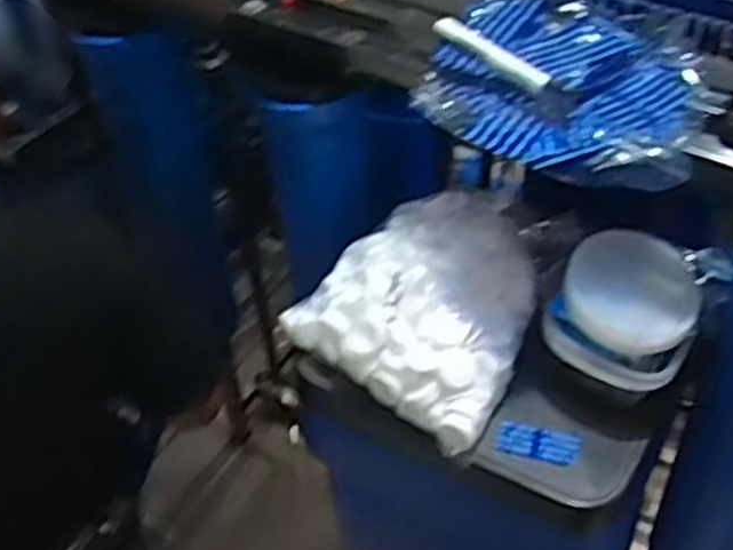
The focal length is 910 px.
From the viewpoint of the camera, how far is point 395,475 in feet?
2.860

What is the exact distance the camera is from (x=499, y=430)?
0.794 meters

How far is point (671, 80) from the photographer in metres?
0.699

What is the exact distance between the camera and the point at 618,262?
2.546 feet

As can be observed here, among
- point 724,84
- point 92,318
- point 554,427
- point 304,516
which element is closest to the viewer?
point 724,84

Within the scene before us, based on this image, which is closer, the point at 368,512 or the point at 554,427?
the point at 554,427

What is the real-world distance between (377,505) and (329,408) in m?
0.149

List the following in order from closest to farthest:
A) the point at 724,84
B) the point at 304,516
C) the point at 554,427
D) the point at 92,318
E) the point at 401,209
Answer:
the point at 724,84 → the point at 554,427 → the point at 401,209 → the point at 92,318 → the point at 304,516

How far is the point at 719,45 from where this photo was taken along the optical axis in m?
0.728

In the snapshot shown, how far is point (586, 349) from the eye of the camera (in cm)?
75.7

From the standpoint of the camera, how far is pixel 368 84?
0.808 meters

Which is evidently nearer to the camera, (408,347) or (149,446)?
(408,347)

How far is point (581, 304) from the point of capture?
76.5 centimetres

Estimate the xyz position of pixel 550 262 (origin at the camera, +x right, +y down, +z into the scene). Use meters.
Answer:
(0.178, -0.012, 0.869)

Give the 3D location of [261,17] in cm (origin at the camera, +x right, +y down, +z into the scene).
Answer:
(-9.5, -23.4, 82.2)

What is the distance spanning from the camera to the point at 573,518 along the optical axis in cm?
75.3

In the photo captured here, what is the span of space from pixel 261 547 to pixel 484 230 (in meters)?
1.115

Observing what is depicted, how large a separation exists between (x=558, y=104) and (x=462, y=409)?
0.267 m

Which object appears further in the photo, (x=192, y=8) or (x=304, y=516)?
(x=304, y=516)

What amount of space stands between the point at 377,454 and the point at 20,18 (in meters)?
0.754

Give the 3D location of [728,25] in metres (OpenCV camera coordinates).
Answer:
(0.293, -0.201, 0.714)

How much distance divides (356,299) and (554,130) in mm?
236

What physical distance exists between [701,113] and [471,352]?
0.887 ft
